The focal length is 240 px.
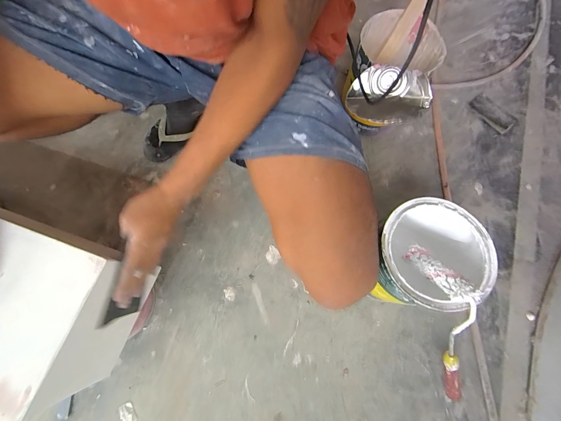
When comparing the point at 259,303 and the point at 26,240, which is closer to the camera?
the point at 26,240

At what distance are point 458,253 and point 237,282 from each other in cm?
43.0

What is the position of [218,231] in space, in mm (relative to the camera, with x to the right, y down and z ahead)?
(-145, 49, 567)

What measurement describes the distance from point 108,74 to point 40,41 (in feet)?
0.26

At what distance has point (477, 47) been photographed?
29.26 inches

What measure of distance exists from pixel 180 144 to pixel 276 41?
0.42m

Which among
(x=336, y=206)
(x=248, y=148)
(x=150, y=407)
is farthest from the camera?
(x=150, y=407)

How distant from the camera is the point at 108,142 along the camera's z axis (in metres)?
0.65

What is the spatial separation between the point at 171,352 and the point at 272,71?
1.796 feet

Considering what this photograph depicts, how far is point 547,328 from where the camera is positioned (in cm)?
49.3

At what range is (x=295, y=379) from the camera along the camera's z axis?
0.49m

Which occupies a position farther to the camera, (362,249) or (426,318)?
(426,318)

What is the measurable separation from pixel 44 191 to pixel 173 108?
15.75 inches

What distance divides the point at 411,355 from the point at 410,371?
0.094 feet

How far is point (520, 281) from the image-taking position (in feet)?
1.73

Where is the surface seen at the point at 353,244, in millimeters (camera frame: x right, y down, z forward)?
(94, 43, 315)

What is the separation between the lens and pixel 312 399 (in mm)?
476

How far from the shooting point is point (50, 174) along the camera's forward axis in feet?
2.06

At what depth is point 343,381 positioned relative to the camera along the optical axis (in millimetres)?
483

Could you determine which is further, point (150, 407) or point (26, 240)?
point (150, 407)

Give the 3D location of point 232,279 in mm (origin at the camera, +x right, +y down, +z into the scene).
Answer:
(-107, 153, 541)

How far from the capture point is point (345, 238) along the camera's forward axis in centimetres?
31.2

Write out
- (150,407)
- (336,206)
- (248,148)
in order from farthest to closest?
1. (150,407)
2. (248,148)
3. (336,206)
